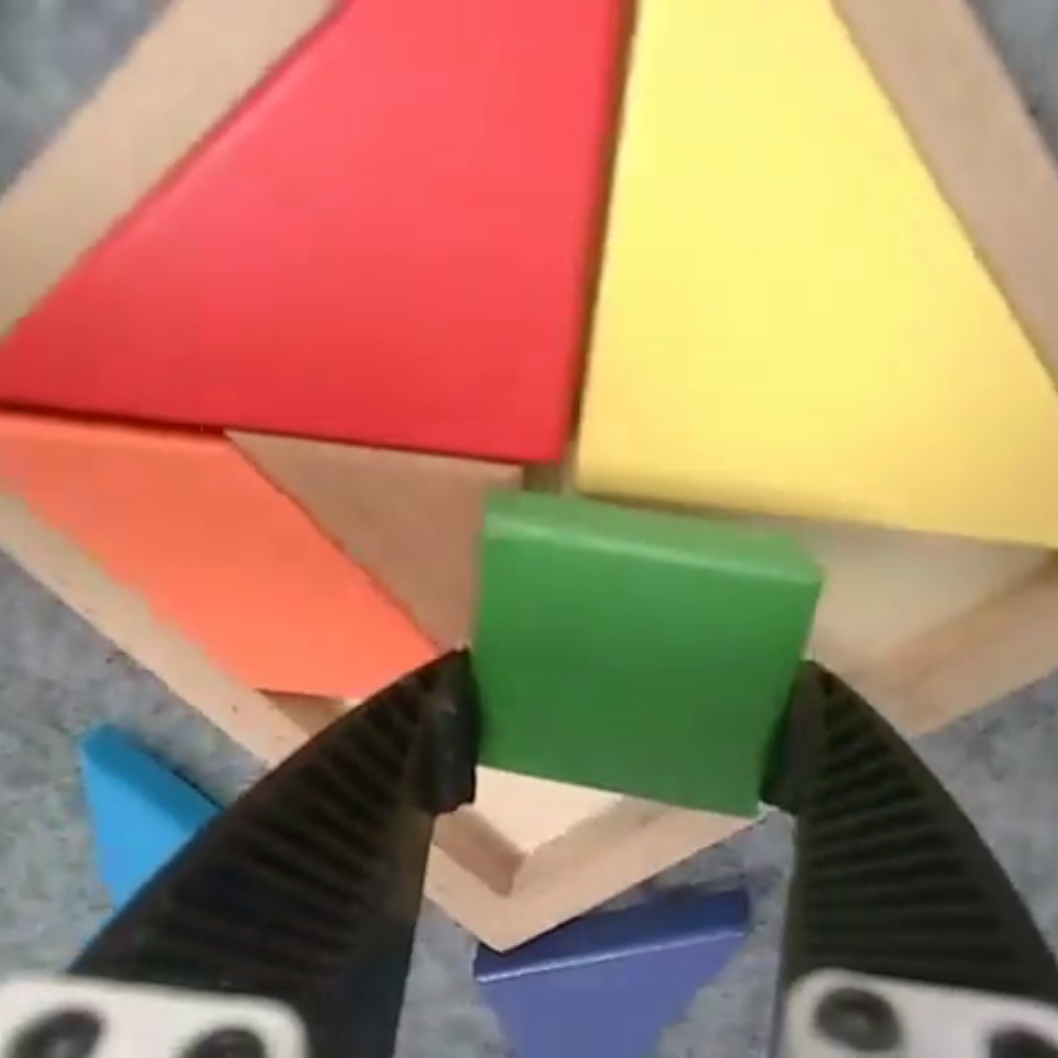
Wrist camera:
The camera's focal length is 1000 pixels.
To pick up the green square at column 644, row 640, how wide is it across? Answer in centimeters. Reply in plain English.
A gripper closing on the green square at column 644, row 640 needs an opening of about 3.6 centimeters.
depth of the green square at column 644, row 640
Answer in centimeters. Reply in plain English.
The green square at column 644, row 640 sits 11.3 centimeters from the camera.
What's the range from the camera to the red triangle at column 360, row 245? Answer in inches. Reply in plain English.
The camera is separated from the red triangle at column 360, row 245 by 4.2 inches.
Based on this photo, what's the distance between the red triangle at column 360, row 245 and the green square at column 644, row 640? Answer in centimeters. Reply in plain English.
The red triangle at column 360, row 245 and the green square at column 644, row 640 sit about 5.3 centimeters from each other.
